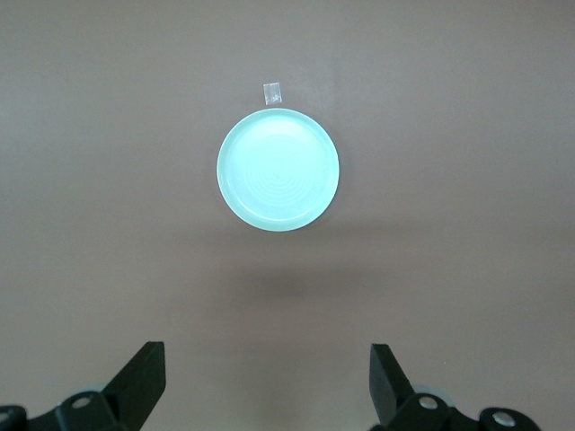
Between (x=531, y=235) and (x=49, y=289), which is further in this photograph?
(x=49, y=289)

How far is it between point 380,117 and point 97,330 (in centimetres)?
59.5

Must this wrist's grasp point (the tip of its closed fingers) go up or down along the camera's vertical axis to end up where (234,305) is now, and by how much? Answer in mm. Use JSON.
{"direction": "down", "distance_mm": 83}

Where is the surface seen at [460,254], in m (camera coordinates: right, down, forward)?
(0.271, 0.056, 0.552)

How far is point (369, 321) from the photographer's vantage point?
58.1cm

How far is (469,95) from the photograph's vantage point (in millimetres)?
507

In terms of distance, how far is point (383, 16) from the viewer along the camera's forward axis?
49.2 centimetres

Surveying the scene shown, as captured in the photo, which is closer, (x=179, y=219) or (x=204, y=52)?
(x=204, y=52)

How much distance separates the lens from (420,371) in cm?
59.4

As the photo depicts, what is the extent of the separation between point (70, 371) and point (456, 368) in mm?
683

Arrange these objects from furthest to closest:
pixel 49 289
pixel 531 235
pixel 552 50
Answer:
pixel 49 289 > pixel 531 235 > pixel 552 50

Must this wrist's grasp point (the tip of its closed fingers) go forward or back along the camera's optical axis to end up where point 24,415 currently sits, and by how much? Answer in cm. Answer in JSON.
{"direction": "back", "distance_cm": 6.5}

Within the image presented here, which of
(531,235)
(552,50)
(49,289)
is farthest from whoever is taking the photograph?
(49,289)

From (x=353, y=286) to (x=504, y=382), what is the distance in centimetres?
31.4

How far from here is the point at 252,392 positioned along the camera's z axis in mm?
616

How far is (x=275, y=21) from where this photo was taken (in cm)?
49.9

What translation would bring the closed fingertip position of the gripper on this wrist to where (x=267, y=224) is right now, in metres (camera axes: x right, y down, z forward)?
(-0.026, -0.054, 0.383)

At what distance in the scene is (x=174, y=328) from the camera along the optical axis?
0.60 meters

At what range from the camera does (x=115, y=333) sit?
0.61 m

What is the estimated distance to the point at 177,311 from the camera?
0.59 m

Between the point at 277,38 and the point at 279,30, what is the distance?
0.038 feet

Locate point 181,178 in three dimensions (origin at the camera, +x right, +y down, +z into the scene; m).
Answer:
(-0.173, -0.065, 0.551)

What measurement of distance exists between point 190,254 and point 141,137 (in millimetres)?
200

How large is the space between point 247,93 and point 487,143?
0.37 metres

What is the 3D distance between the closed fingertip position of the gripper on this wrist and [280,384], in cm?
50.1

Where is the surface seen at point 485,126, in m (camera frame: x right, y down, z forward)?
(0.290, -0.139, 0.514)

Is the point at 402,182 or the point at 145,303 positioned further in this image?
the point at 145,303
